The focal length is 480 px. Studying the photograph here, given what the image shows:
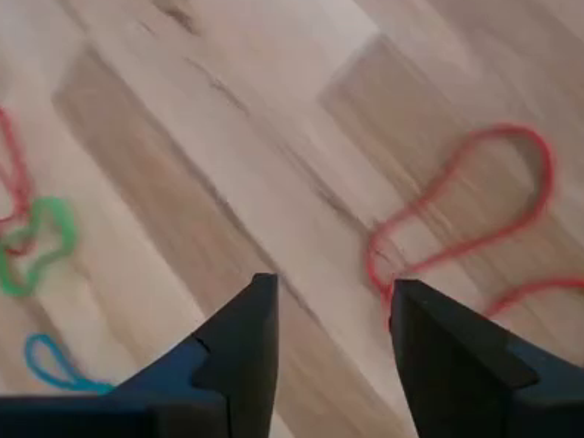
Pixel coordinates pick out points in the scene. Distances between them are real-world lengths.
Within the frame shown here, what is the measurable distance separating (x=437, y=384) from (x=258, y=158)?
12.0cm

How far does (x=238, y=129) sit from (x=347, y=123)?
45mm

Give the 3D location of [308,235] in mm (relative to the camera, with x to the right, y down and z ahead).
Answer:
(6, 6, 177)

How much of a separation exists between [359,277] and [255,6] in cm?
10.5

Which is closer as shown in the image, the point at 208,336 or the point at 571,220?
the point at 208,336

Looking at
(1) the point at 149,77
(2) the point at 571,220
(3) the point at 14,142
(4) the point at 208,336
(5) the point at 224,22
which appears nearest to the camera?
(4) the point at 208,336

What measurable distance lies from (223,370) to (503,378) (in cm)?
3.6

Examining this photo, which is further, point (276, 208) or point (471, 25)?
point (276, 208)

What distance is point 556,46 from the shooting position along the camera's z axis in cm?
13.1

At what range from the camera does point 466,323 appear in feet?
0.259

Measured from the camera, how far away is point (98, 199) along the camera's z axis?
0.742 feet

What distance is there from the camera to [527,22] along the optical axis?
0.133 metres

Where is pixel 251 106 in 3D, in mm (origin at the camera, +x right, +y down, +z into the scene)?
(-15, -42, 180)

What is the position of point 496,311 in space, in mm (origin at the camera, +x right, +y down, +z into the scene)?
(64, 29, 151)

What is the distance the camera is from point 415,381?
0.293ft

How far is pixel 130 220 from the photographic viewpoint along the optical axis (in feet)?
0.717

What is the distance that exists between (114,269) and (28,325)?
8.2cm

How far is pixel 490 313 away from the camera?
0.497 ft

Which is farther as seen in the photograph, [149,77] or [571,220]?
[149,77]

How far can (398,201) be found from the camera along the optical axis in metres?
0.159

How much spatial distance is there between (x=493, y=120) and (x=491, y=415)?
103 millimetres

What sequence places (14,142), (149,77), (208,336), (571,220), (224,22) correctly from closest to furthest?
(208,336) → (571,220) → (224,22) → (149,77) → (14,142)

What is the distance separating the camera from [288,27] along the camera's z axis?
167mm
